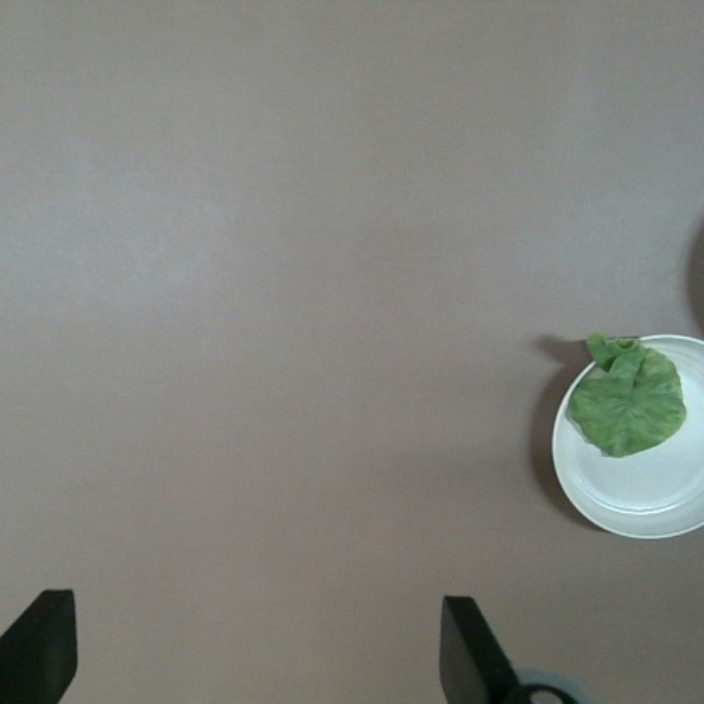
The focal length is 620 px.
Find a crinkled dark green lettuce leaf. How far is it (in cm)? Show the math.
Pixel: (626, 404)
Edges: (613, 455), (646, 346)
Size in pixels = sqrt((646 - 613)**2 + (455 - 346)**2) = 114 px
Real size ~ 10.9 cm
Depth = focal length * real size / size in pixels = 620 * 10.9 / 114 = 59.3 cm
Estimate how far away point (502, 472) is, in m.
0.62
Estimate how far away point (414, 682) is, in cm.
65.7
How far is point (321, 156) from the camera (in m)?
0.58
